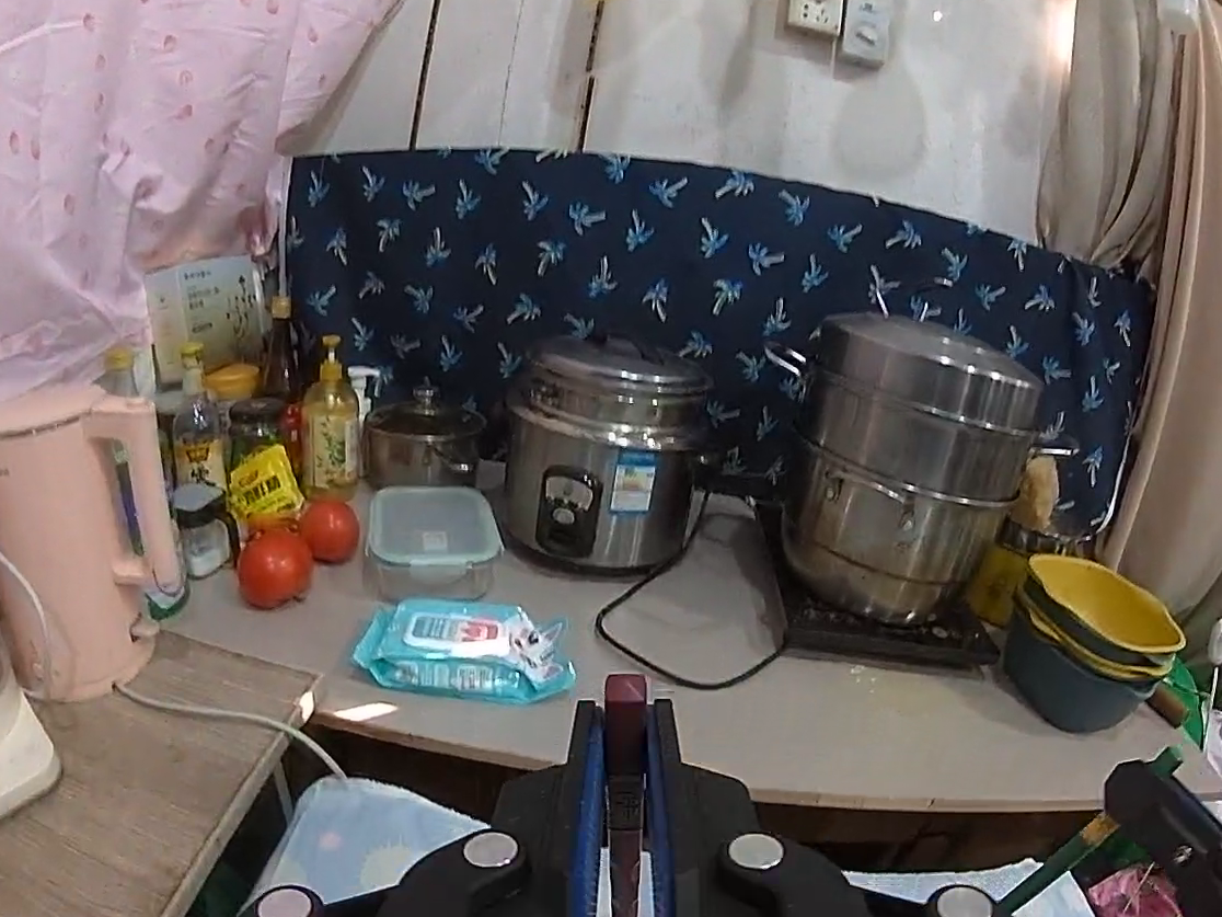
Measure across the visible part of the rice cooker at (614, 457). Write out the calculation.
Real size ≈ 22.3 cm
Opposite edges: (509, 450), (697, 463)
Size in the image = √((697 − 509)² + (463 − 450)²) = 188 px
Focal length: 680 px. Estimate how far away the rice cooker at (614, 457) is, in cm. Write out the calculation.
Distance from the camera = focal length × real size / size in the image = 680 × 22.3 / 188 = 80.7 cm
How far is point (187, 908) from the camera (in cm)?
31.7
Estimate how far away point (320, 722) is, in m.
0.536
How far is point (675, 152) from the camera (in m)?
0.944
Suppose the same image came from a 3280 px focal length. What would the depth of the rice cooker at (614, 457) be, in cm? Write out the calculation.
Distance from the camera = focal length × real size / size in the image = 3280 × 22.3 / 188 = 389.1 cm
